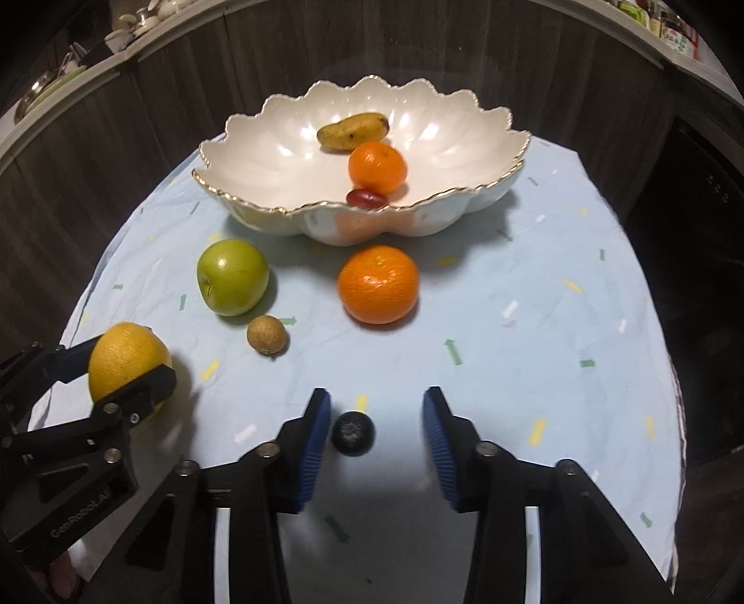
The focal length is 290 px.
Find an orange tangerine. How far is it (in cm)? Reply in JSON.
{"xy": [378, 284], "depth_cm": 14.4}
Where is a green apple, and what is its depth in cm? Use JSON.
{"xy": [233, 277], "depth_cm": 14.5}
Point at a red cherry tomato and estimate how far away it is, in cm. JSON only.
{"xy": [366, 198], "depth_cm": 19.5}
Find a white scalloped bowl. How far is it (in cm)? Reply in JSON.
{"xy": [261, 154], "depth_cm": 24.4}
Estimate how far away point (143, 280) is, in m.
0.190
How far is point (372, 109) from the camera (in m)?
0.274
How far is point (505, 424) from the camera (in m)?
0.131
